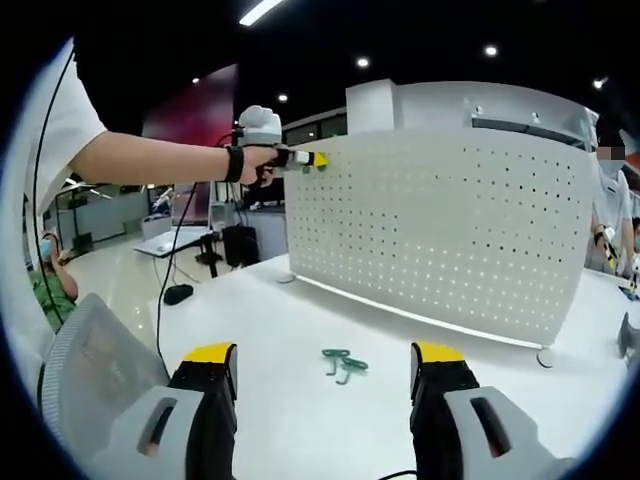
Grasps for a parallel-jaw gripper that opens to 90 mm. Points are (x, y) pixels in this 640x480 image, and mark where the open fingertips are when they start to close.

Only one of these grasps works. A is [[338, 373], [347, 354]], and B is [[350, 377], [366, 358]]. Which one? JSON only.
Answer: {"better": "B", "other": "blocked"}

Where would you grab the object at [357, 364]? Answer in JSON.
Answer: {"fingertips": [[350, 377], [359, 357]]}

